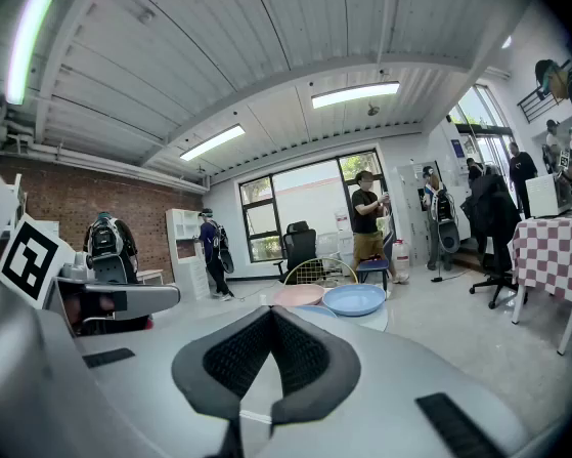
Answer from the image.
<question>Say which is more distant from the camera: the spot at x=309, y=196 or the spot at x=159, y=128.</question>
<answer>The spot at x=309, y=196.</answer>
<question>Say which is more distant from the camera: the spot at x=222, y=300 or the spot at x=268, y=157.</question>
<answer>The spot at x=268, y=157.</answer>
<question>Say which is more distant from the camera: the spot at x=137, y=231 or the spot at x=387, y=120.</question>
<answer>The spot at x=387, y=120.</answer>
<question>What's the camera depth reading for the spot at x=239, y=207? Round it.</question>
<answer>Approximately 3.8 m.</answer>
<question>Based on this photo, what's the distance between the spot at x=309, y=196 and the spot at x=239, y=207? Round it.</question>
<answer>Approximately 1.8 m.</answer>
